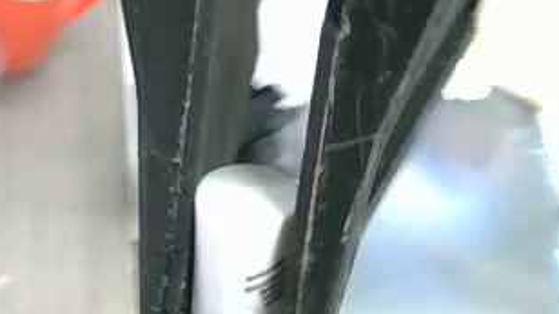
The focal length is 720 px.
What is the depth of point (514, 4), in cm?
77.7
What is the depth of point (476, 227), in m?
0.710
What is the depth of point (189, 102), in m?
0.094
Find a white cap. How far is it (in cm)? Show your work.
Location: (245, 204)
Endpoints: (195, 270), (284, 272)
Size in pixels = √((284 − 195)² + (272 − 270)²) = 89 px
True size ≈ 1.3 cm
Depth = focal length × true size ÷ size in pixels = 720 × 1.3 ÷ 89 = 10.5 cm
